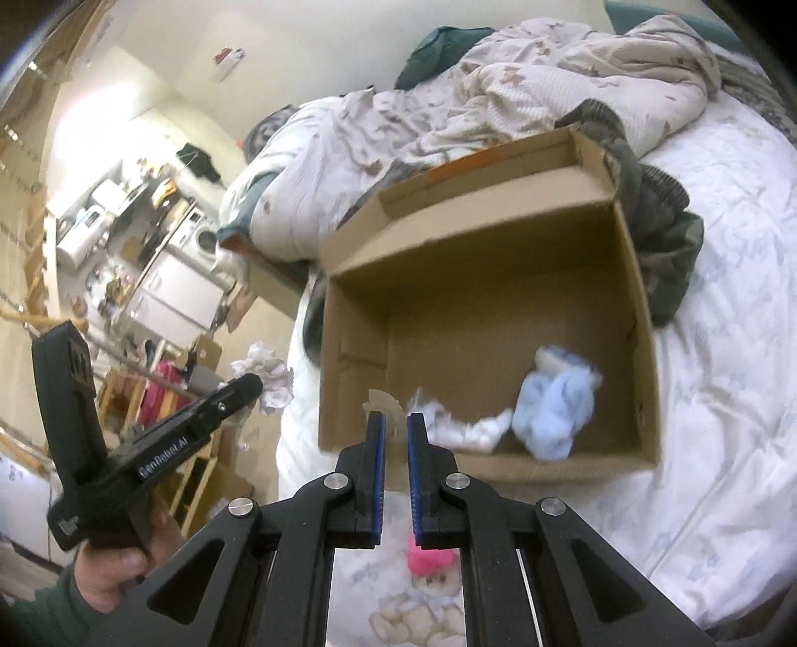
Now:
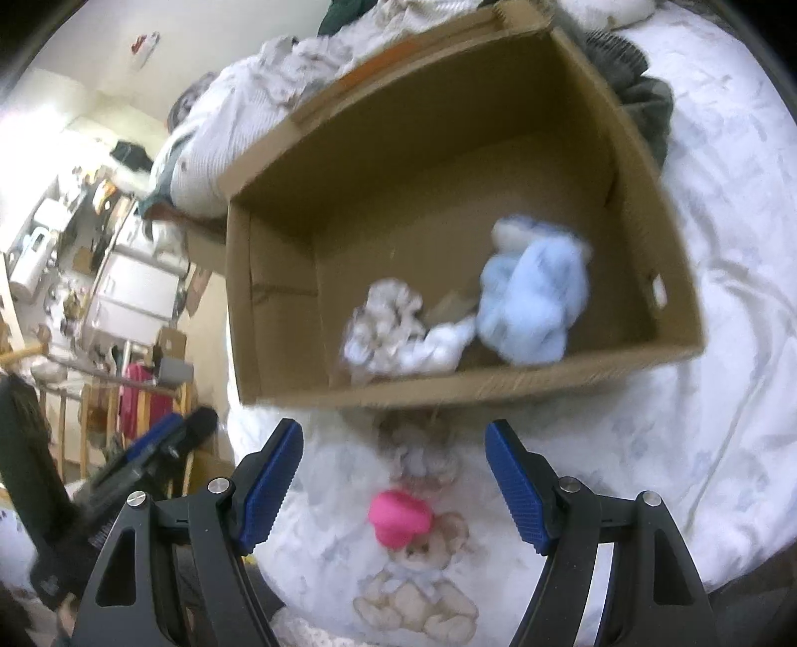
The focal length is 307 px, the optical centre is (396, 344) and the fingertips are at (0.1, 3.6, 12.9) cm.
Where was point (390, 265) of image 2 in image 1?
[454, 358]
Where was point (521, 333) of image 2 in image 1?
[542, 438]
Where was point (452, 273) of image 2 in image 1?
[501, 376]
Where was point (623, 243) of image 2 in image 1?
[629, 373]
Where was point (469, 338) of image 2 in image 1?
[506, 429]
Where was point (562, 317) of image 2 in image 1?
[571, 430]
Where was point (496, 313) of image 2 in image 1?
[526, 418]
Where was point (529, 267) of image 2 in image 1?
[555, 391]
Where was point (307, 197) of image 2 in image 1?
[393, 288]
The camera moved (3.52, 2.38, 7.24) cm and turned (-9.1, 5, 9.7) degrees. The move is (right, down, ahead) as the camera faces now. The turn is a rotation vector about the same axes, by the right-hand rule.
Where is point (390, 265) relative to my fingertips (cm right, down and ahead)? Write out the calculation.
Same point in image 1: (454, 358)
Lens distortion: too large to triangulate
Depth ~ 25.8 cm
Right of the camera ~ -0.5 cm
Down from the camera ~ -6.9 cm
From the fingertips = (right, down, depth) - fingertips = (-0.5, -6.9, 25.8) - (0.1, 3.6, 12.9) = (-0.6, -10.5, 12.9) cm
Would closing now pinch that exact spot? no
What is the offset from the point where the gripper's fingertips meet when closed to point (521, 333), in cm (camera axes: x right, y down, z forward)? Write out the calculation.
Same point in image 1: (542, 438)
Lens distortion: too large to triangulate
Depth ~ 13.4 cm
Right of the camera ~ 5.8 cm
Down from the camera ~ -0.5 cm
From the fingertips = (right, down, depth) - fingertips = (5.8, -0.5, 13.4) - (0.1, 3.6, 12.9) = (5.7, -4.1, 0.5) cm
Would closing now pinch that exact spot? no
